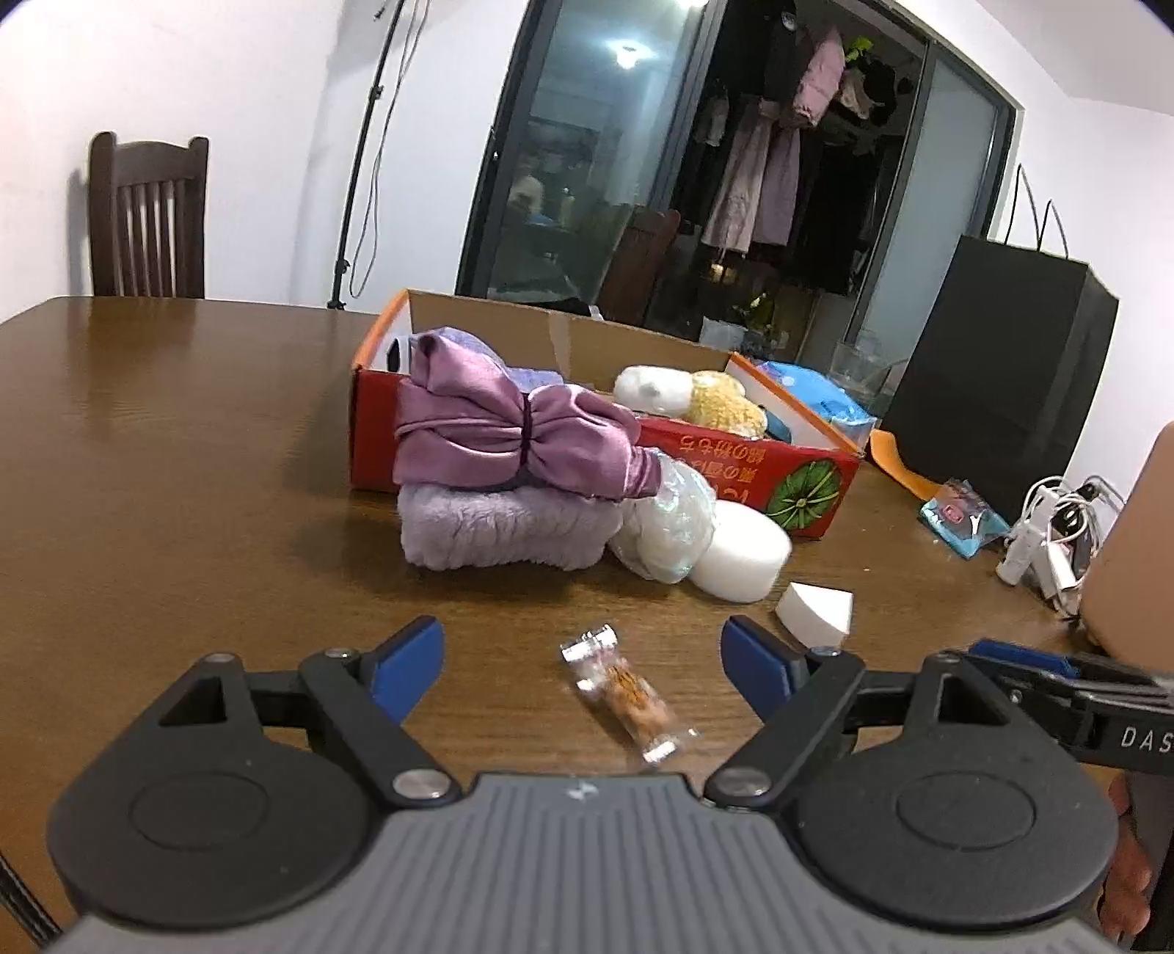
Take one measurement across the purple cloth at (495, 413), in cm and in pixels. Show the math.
Real size ≈ 10.5 cm
Endpoints: (398, 407), (638, 424)
Size in pixels = √((638 - 398)² + (424 - 407)²) = 241 px
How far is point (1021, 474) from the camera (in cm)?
45.3
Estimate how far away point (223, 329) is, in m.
0.455
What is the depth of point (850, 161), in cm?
268.4
